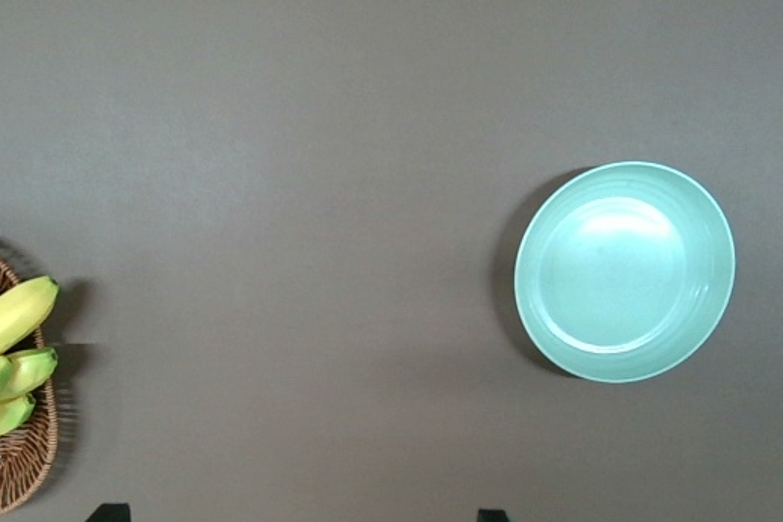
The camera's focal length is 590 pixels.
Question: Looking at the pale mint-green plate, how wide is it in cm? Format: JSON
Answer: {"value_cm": 19.5}

